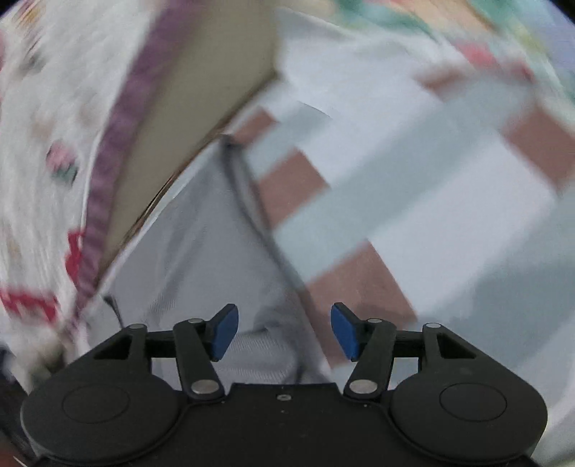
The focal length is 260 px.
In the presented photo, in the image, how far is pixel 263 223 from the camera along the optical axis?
0.835 feet

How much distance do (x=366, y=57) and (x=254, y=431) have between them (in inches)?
13.64

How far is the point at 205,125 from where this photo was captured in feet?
1.272

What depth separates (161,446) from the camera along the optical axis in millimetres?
38

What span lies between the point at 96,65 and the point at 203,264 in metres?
0.320

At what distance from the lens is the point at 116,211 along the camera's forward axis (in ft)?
1.415

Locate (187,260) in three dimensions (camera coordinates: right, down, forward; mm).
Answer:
(-119, 14, 316)

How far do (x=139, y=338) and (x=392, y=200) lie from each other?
17.8 cm

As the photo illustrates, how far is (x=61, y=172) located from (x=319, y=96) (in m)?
0.423

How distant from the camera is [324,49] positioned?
27.8 centimetres

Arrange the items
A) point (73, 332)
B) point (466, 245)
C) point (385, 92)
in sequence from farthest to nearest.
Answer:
point (73, 332) → point (385, 92) → point (466, 245)

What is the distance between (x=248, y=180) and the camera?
29.1 centimetres

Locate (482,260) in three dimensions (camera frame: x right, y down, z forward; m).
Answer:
(0.121, 0.007, 0.130)

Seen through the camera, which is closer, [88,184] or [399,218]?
[399,218]

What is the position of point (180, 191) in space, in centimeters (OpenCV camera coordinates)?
(-16.1, -9.1, 39.1)

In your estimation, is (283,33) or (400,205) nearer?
(400,205)

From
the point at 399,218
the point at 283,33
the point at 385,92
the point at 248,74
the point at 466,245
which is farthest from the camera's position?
the point at 248,74

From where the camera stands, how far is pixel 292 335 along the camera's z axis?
18.9 cm

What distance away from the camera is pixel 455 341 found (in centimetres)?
7.4

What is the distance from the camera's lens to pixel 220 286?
10.35 inches

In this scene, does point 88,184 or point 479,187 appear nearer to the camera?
point 479,187

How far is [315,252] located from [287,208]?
0.185 feet

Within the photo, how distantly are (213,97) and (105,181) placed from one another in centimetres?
22.4
